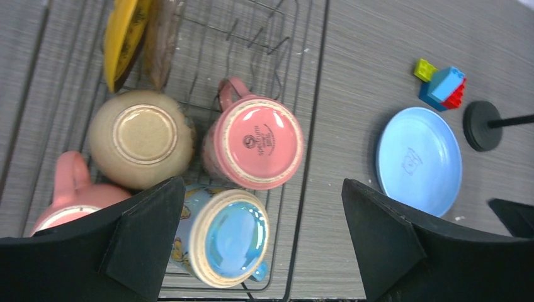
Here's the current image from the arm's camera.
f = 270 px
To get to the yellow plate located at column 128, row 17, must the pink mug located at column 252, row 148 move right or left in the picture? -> left
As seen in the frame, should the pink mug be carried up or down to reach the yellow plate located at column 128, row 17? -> up
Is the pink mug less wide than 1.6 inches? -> no
